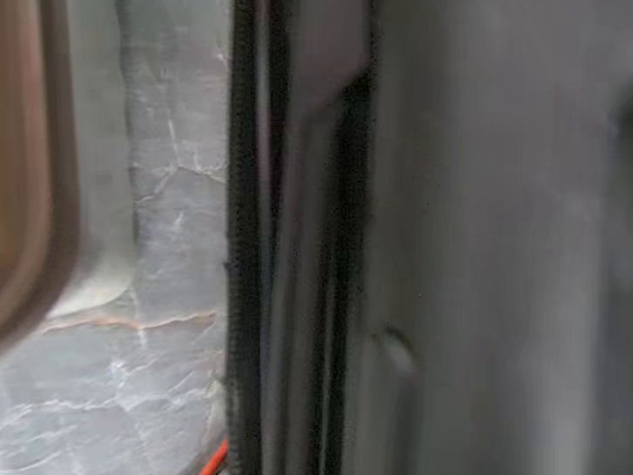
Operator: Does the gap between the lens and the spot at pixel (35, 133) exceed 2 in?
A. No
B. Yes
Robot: B
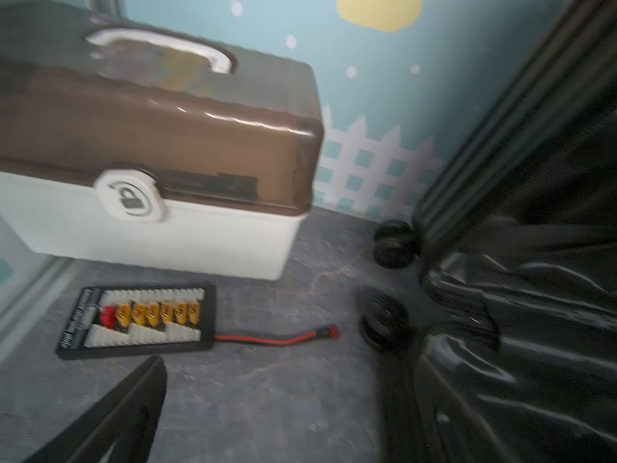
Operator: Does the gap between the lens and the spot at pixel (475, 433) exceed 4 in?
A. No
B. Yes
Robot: A
